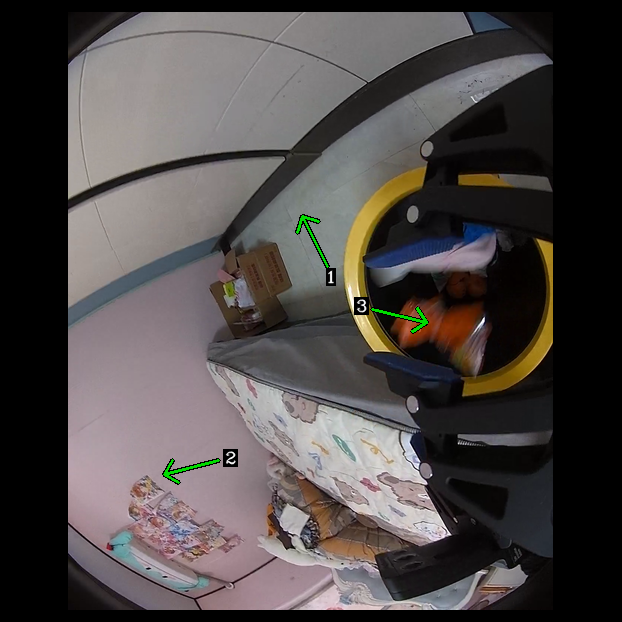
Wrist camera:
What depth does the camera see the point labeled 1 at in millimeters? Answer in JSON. {"answer_mm": 1039}
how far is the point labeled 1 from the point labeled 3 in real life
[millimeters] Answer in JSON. {"answer_mm": 920}
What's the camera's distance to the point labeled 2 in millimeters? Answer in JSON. {"answer_mm": 1111}
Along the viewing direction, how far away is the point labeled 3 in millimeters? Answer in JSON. {"answer_mm": 268}
